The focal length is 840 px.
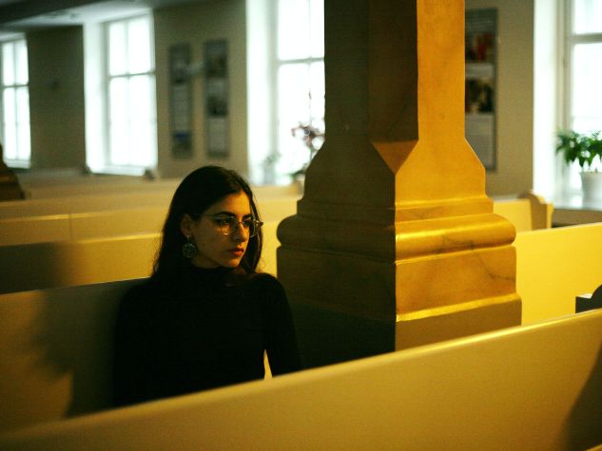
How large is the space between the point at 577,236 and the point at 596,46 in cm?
380

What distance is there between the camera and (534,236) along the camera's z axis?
282cm

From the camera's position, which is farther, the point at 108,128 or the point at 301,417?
the point at 108,128

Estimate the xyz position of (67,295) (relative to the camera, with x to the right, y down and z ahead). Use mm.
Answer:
(-504, 152, 1805)

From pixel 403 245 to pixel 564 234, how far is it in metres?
1.20

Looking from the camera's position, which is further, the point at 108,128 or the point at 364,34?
the point at 108,128

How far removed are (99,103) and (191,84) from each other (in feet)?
8.70

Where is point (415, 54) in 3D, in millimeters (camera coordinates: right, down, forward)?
(278, -417, 2032)

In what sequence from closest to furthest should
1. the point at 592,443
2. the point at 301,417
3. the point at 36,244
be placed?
the point at 301,417, the point at 592,443, the point at 36,244

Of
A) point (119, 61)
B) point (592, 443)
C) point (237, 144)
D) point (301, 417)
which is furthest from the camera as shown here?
point (119, 61)

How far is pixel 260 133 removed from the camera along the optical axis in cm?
912

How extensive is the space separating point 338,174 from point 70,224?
1.81m

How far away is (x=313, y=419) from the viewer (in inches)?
46.9

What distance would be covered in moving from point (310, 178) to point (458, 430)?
3.23ft

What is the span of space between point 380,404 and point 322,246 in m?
0.90

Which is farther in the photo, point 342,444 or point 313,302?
point 313,302

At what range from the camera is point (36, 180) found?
664 cm

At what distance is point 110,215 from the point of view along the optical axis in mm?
3736

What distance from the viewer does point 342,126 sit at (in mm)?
2104

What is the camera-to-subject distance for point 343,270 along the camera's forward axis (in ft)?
6.78

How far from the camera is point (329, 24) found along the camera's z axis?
82.8 inches

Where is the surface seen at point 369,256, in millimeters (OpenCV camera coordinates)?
(164, 75, 2000)

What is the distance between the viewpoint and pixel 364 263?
2002mm
